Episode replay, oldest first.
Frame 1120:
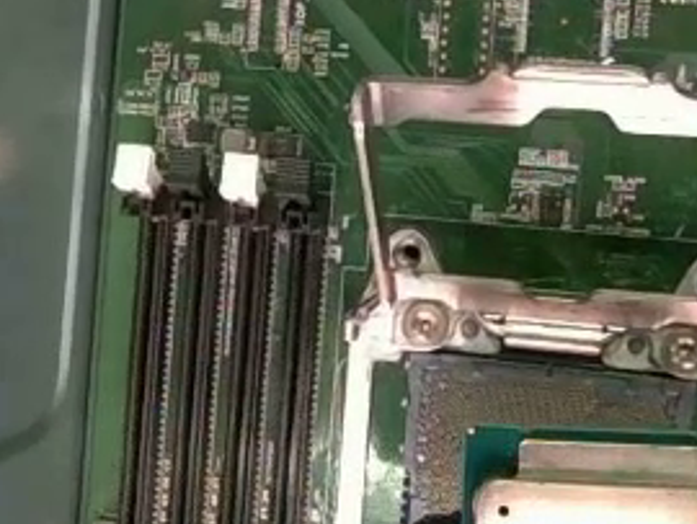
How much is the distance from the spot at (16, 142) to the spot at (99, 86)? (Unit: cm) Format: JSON {"value_cm": 3.1}
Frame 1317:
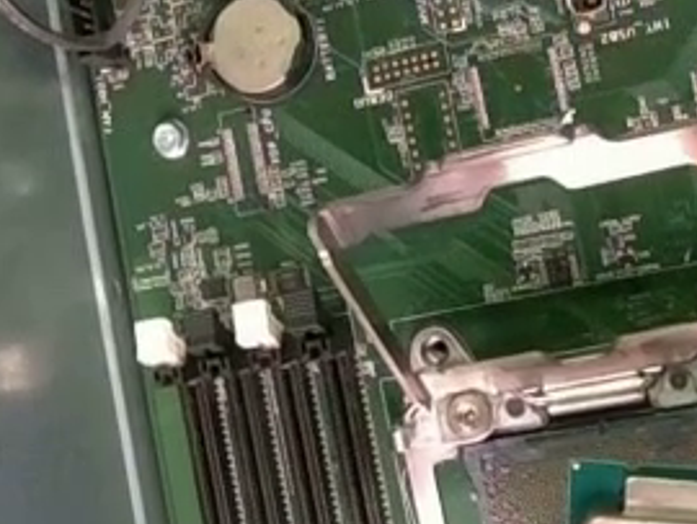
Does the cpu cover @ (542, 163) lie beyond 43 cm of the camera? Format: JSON {"value": false}
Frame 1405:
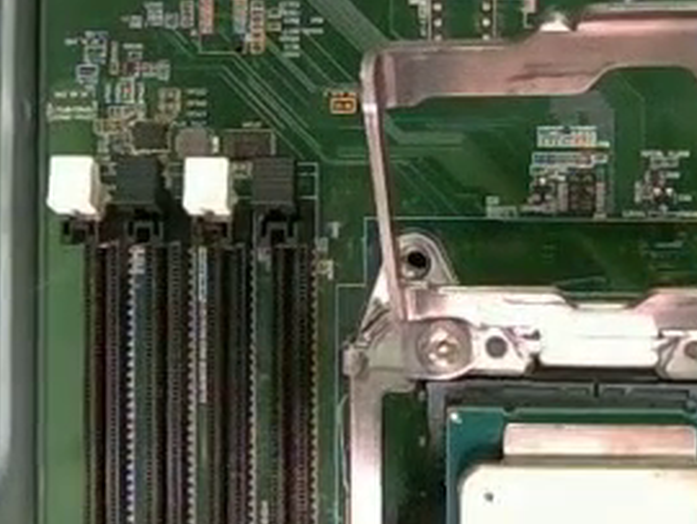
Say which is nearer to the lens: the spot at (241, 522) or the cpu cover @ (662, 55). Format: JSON {"value": "cpu cover @ (662, 55)"}
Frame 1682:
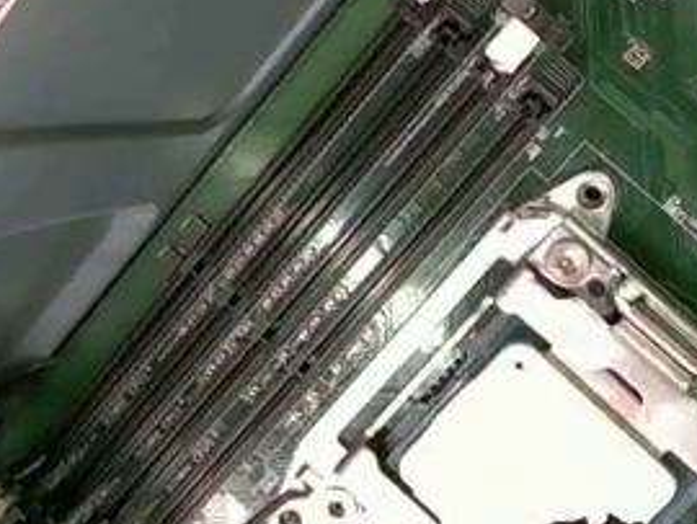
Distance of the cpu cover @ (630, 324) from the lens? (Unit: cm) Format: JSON {"value_cm": 18.8}
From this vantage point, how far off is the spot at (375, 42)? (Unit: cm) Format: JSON {"value_cm": 19.2}
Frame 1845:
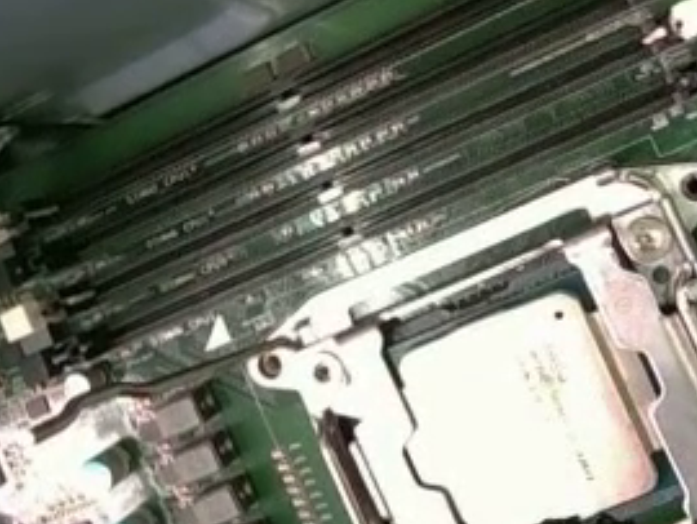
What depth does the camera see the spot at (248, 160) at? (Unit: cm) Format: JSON {"value_cm": 21.1}
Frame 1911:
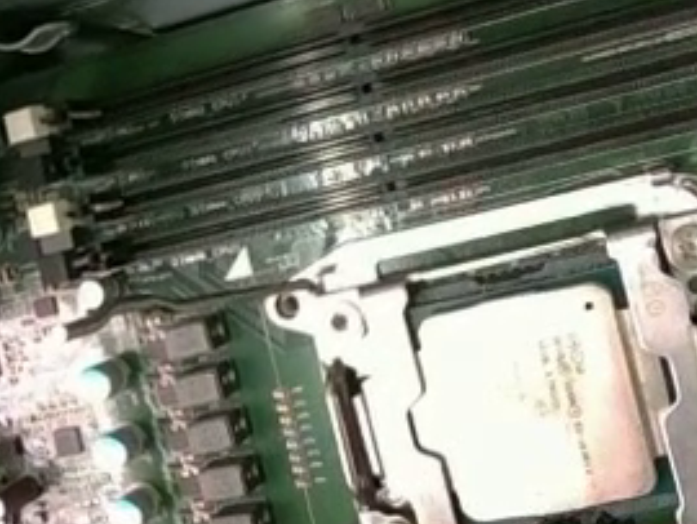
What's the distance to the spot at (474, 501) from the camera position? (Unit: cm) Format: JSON {"value_cm": 20.3}
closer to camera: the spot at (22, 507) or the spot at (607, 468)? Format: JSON {"value": "spot at (607, 468)"}
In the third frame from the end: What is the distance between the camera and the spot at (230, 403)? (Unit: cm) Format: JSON {"value_cm": 21.8}
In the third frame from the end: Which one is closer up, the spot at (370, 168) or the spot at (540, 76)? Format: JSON {"value": "spot at (540, 76)"}
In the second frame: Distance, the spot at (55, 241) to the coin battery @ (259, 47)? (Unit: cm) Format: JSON {"value_cm": 5.3}
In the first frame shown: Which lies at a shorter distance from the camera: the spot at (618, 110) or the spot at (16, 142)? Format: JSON {"value": "spot at (618, 110)"}
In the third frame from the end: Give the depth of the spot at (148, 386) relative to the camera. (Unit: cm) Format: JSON {"value_cm": 22.1}
